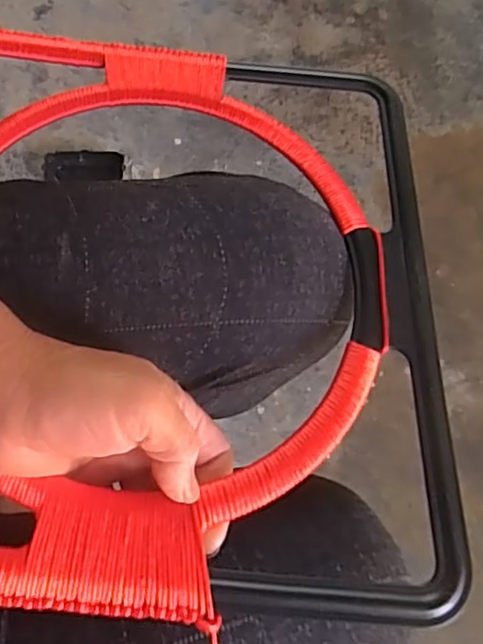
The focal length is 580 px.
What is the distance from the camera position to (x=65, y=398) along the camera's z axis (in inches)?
9.59

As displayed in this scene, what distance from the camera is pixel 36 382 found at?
0.244m

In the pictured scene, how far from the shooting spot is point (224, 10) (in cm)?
88.5

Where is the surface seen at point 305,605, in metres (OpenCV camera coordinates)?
(0.026, 0.123, 0.291)

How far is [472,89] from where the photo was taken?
3.024 ft

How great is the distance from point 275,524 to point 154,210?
7.58 inches

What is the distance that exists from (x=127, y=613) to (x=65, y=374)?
0.110 metres

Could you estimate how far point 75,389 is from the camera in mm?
245

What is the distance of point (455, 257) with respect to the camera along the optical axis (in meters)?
0.832

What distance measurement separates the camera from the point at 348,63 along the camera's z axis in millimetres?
897

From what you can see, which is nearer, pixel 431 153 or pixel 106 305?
pixel 106 305

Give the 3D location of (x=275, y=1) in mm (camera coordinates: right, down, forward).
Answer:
(59, -525, 902)

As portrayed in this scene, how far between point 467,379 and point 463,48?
21.37 inches

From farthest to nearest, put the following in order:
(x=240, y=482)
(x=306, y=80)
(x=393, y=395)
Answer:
(x=393, y=395), (x=306, y=80), (x=240, y=482)

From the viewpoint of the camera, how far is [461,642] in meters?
0.705

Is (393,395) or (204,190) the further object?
(393,395)

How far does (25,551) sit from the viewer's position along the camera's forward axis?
0.275 m

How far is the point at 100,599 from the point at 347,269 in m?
0.215

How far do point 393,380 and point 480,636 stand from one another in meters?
0.266

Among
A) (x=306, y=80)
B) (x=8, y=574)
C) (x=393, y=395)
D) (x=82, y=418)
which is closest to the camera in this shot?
(x=82, y=418)

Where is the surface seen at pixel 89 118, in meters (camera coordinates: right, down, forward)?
(-0.220, -0.296, 0.798)

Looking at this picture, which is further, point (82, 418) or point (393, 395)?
point (393, 395)

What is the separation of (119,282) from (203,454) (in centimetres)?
9.8
